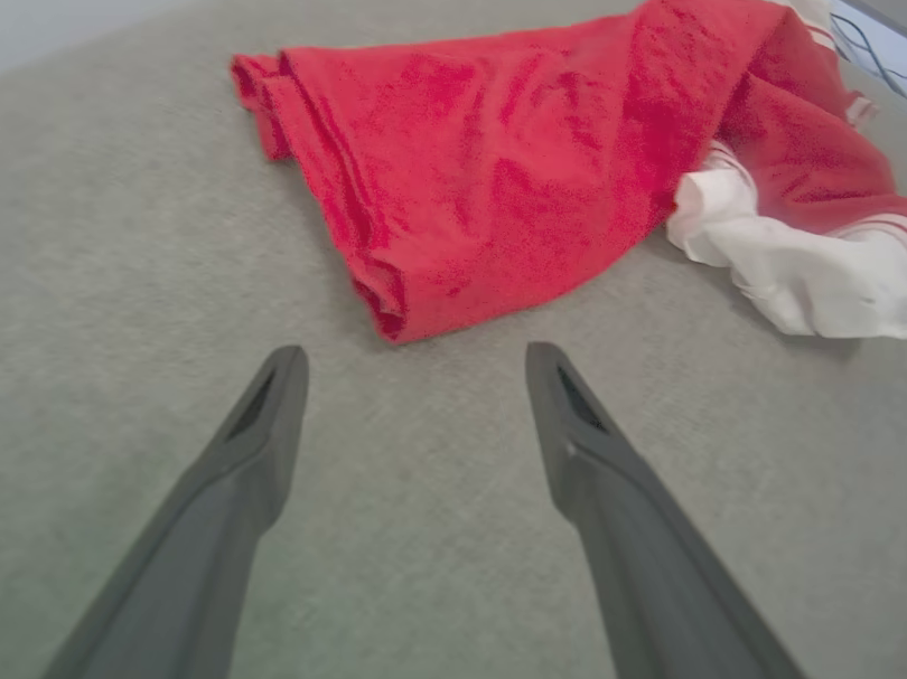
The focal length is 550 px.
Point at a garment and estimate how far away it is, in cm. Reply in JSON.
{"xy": [495, 152], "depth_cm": 20.5}
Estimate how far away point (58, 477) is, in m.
0.154
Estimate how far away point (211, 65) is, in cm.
27.2
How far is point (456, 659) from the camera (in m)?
0.152
